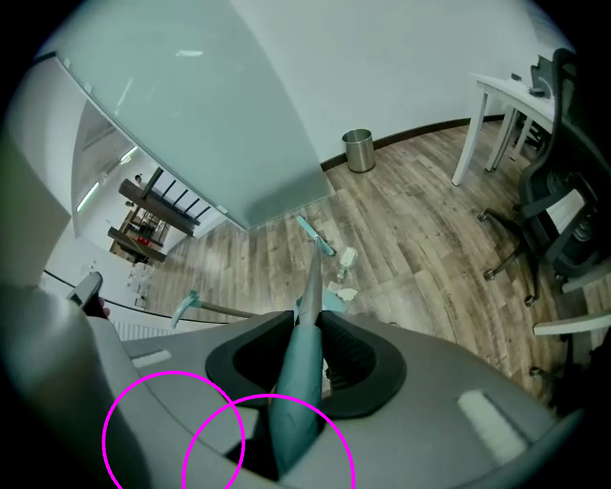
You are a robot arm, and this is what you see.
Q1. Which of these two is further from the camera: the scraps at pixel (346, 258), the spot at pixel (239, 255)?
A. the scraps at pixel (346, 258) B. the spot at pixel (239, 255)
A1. B

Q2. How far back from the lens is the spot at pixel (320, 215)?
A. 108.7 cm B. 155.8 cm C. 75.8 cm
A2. A

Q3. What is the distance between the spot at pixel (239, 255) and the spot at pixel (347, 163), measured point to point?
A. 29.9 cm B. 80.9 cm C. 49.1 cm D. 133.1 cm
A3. D

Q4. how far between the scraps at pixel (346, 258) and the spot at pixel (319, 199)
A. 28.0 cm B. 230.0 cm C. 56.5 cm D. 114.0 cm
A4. C

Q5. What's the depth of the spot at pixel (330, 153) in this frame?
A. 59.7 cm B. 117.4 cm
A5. B

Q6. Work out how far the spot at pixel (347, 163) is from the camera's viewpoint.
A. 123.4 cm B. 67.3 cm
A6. A

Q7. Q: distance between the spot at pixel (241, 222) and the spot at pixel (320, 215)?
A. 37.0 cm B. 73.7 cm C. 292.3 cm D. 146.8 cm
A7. B

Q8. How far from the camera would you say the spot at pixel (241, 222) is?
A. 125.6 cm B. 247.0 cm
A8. A

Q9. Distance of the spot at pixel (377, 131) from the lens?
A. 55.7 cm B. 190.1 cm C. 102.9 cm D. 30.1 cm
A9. C

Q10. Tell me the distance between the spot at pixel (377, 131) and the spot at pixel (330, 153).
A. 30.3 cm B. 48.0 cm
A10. B

